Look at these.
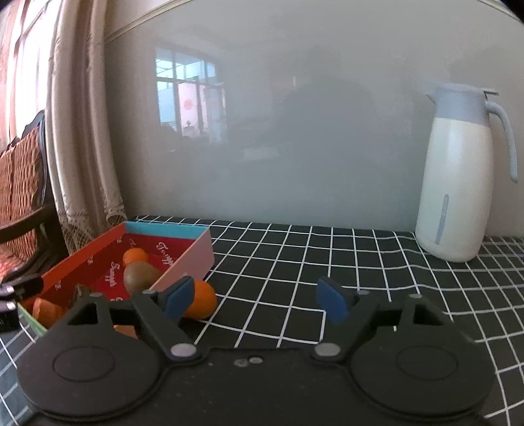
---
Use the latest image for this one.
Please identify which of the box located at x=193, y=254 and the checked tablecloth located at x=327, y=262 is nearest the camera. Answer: box
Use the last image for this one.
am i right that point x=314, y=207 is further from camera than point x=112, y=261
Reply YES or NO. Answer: YES
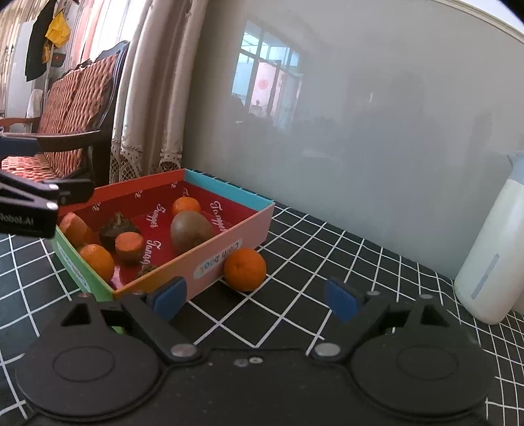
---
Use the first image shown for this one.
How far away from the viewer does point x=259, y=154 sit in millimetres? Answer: 470
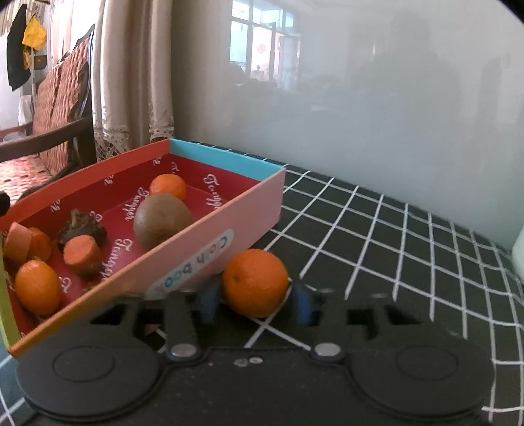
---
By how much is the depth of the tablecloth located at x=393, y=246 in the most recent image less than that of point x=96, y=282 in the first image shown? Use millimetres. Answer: 75
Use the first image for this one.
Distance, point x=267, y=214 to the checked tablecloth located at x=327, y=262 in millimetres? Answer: 200
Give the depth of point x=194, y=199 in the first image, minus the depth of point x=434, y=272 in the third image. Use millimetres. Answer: 365
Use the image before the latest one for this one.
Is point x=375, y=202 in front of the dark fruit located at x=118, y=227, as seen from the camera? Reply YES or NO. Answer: NO
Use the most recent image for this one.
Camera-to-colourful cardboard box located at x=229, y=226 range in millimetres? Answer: 158
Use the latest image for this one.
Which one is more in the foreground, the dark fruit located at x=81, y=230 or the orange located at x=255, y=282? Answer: orange
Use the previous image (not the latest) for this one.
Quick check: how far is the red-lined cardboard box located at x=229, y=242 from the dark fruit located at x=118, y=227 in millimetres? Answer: 129
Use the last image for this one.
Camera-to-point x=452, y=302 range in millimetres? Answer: 162
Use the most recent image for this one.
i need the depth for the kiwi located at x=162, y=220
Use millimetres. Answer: 168
